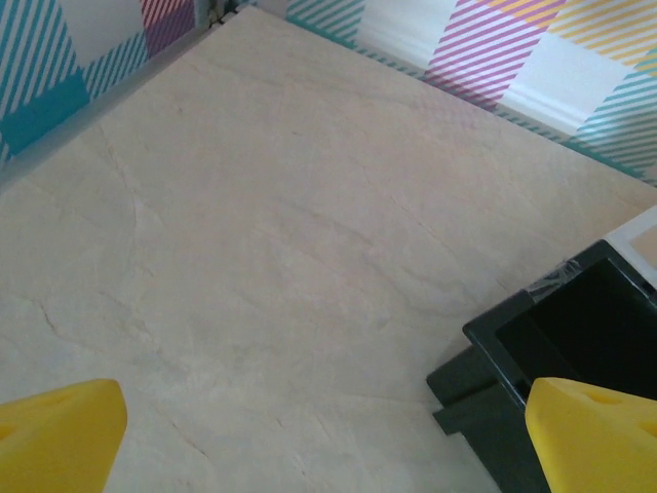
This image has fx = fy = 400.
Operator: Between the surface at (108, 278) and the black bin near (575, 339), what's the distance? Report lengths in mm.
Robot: 296 mm
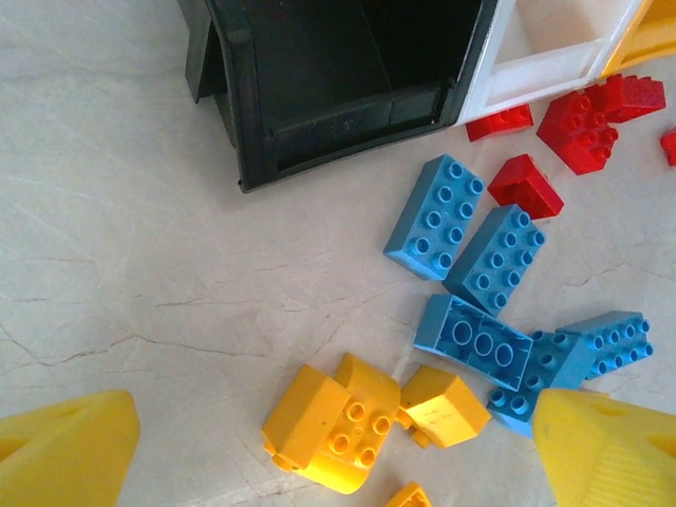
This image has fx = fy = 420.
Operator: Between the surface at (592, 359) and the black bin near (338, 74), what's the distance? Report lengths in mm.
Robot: 222 mm
